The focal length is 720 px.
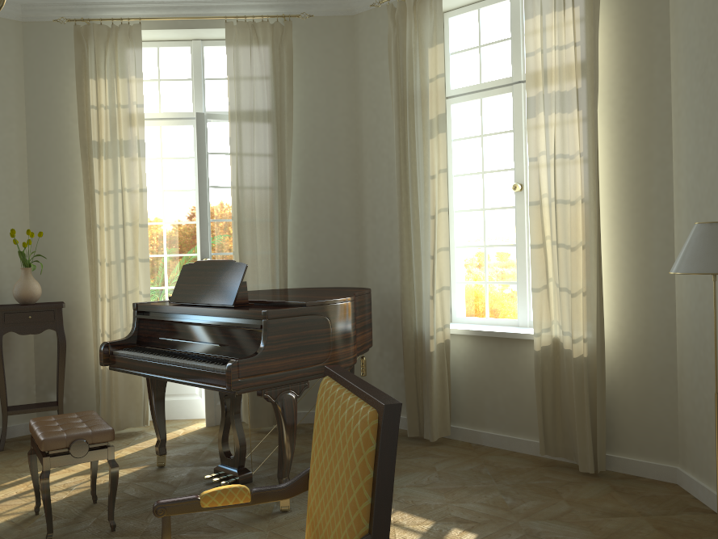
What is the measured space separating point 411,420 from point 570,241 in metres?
1.92

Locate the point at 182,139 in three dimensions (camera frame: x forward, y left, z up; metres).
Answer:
(6.47, 1.59, 1.17)

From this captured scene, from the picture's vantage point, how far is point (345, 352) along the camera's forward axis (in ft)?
14.4

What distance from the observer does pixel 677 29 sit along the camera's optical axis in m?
4.15

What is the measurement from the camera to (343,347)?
14.4ft

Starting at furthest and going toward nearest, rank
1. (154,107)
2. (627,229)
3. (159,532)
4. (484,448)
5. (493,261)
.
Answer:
(154,107) > (493,261) > (484,448) > (627,229) > (159,532)

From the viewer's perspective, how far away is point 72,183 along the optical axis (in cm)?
616

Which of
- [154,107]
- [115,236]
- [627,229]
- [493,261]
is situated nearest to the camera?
[627,229]

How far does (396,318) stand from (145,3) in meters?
3.36

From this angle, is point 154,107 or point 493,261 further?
point 154,107

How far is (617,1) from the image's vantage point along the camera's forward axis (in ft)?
14.7

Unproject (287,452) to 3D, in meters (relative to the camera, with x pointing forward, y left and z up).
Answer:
(4.05, 0.40, -1.03)

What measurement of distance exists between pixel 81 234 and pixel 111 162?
0.70 meters

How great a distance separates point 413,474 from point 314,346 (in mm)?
1194

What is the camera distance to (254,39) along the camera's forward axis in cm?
597

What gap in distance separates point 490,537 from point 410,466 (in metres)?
1.28

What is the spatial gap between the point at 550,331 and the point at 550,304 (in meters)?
0.19

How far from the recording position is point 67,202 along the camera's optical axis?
6164mm

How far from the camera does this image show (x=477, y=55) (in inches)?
221

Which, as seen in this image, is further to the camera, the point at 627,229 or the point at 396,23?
the point at 396,23

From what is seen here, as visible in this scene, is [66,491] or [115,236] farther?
[115,236]

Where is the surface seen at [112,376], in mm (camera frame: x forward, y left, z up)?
(5985, 2033, -887)

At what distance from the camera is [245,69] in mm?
5969
